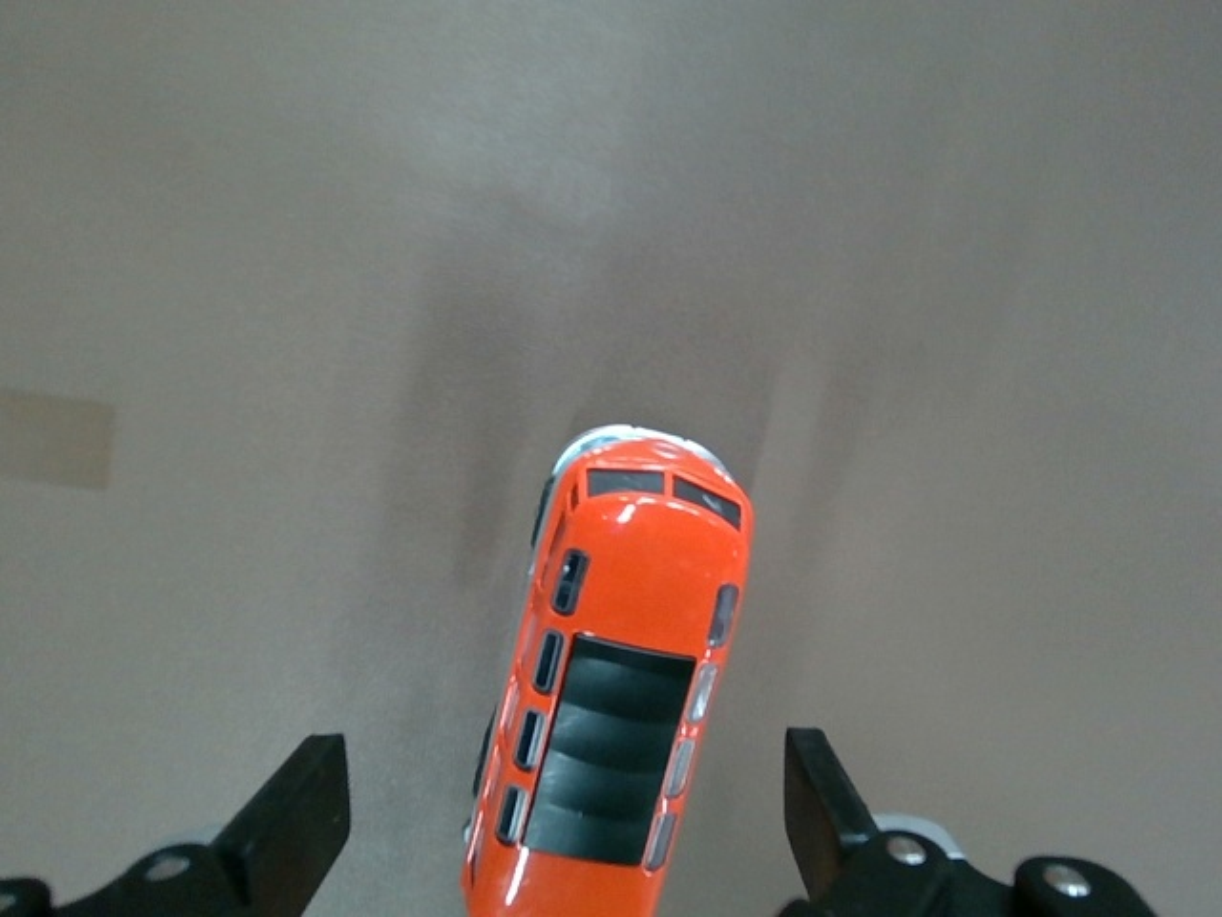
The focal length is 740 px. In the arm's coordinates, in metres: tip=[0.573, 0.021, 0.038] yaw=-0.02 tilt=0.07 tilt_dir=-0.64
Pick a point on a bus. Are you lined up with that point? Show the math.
Bus: at (621, 688)
Where the gripper would land: (570, 746)
Offset right in the image ≈ 0.012 m
Offset up in the image ≈ 0.015 m
Image right, in the arm's axes = (cos(yaw), sin(yaw)) = (cos(-0.02), sin(-0.02)) = (1.000, -0.020)
Image up, in the arm's axes = (-sin(yaw), cos(yaw)) = (0.020, 1.000)
Move = offset right × image right + offset up × image up = 0.012 × (1.000, -0.020) + 0.015 × (0.020, 1.000) = (0.012, 0.015) m
Target = tip + move = (0.573, 0.021) + (0.012, 0.015) = (0.585, 0.036) m
Length of the move = √(0.012² + 0.015²) = 0.019 m
Lined up (within 0.02 m)? 0.019 < 0.02, so yes
